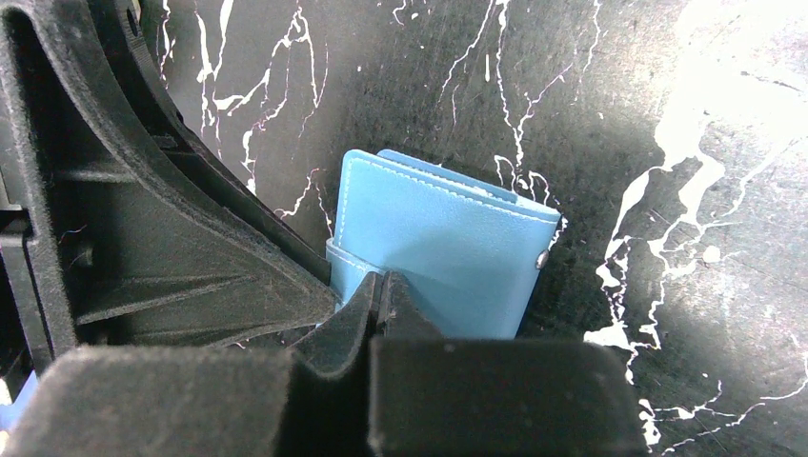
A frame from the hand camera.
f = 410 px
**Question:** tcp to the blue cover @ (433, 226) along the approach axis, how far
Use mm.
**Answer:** The forward offset of the blue cover @ (433, 226) from the gripper's fingertips along the gripper's axis is 6 mm.

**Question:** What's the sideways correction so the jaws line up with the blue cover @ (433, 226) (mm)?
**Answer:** The left/right gap between the gripper fingers and the blue cover @ (433, 226) measures 17 mm right.

